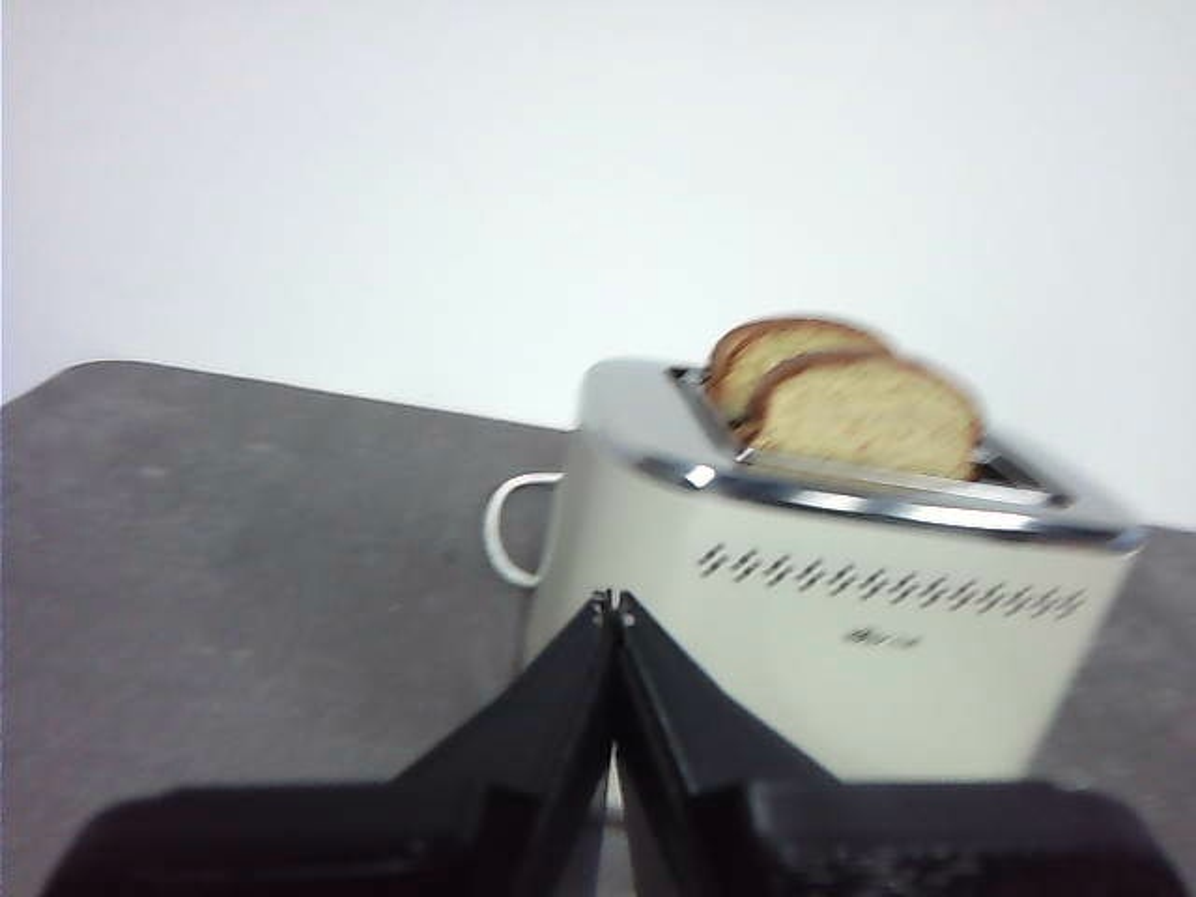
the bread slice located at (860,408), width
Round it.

Approximately 5 cm.

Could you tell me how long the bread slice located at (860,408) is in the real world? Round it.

Approximately 10 cm.

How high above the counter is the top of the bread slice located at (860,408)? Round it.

Approximately 22 cm.

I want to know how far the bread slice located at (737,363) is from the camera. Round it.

Approximately 41 cm.

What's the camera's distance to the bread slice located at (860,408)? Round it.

Approximately 35 cm.

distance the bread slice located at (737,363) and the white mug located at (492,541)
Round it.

Approximately 26 cm.

